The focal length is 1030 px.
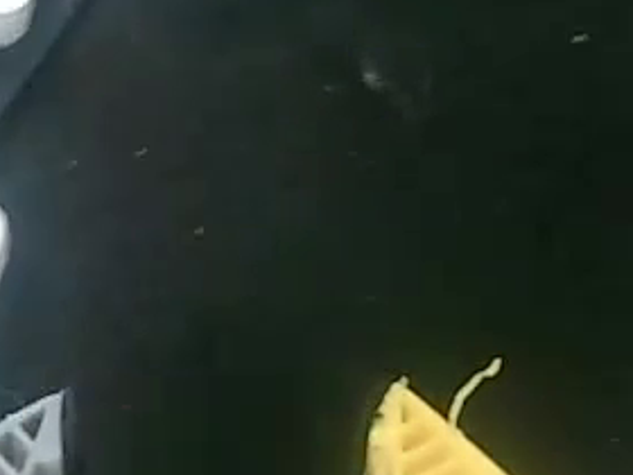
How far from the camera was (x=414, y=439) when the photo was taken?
12.0 cm

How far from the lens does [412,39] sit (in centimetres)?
20.2

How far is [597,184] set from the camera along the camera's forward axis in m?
0.204

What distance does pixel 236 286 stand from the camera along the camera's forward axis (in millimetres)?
182

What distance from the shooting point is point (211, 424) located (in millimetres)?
175

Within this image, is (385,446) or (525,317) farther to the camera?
(525,317)

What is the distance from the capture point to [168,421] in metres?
0.173

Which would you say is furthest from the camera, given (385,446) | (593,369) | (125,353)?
(593,369)

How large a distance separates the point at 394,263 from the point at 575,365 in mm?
38

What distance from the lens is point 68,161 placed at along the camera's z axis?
180 mm

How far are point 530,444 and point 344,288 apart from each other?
0.140 ft

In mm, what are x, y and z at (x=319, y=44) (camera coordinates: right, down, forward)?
(0, -36, 198)

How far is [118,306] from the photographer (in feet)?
0.577

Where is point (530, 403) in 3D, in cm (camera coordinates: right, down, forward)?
(3.8, 3.0, 19.0)

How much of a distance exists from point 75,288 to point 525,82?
0.095 meters

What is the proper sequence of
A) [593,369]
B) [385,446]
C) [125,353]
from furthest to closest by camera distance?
1. [593,369]
2. [125,353]
3. [385,446]

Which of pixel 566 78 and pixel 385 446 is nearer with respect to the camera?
pixel 385 446

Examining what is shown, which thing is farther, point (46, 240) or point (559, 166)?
point (559, 166)

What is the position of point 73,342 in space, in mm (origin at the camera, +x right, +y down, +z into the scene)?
(-41, 18, 172)

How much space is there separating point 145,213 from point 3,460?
0.077m

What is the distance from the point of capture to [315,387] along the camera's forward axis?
181mm

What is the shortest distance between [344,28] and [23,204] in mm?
70
